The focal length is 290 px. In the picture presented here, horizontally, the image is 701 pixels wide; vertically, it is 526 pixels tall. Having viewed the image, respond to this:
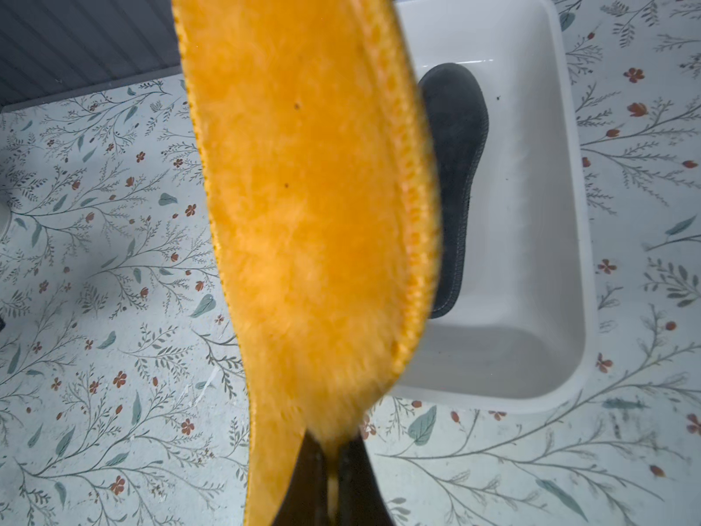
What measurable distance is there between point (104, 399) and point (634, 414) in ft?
1.618

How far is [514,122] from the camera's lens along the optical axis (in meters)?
0.310

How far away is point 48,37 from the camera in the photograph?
17.63 inches

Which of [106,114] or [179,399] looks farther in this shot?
[106,114]

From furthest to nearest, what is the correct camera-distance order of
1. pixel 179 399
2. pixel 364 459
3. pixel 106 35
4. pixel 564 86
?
pixel 106 35, pixel 179 399, pixel 564 86, pixel 364 459

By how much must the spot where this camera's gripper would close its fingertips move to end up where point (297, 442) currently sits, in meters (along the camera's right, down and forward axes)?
(-0.012, 0.000, -0.009)

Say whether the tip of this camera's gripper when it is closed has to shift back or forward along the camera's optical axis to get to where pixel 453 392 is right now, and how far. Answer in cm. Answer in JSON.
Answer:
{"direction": "forward", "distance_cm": 9.7}

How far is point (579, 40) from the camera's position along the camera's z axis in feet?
1.074

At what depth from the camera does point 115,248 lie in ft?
1.241

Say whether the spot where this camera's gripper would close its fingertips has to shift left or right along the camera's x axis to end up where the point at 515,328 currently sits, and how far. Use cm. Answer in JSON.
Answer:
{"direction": "right", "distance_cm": 14.5}

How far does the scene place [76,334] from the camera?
350 millimetres

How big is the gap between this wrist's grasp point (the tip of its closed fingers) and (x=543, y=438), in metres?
0.221

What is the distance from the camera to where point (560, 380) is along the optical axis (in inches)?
7.44

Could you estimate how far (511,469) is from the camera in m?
0.235

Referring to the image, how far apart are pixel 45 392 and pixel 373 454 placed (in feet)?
1.280

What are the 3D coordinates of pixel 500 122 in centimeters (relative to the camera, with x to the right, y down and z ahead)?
(15.7, -13.8, 31.7)

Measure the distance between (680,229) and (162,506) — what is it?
20.28 inches

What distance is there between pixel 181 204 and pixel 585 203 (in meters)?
0.419

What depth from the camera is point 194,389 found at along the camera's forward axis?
301 mm

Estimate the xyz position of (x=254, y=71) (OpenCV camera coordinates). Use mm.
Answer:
(-27, -51, 82)

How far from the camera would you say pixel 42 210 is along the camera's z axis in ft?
1.408

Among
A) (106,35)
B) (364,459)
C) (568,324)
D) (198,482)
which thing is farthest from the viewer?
(106,35)

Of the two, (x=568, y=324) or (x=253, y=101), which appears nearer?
(x=253, y=101)

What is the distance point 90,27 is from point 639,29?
28.45 inches

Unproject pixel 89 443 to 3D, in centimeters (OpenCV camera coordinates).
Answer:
(-28.2, 18.1, 30.6)

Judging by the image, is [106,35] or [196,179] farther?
[106,35]

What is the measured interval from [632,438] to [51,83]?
942 millimetres
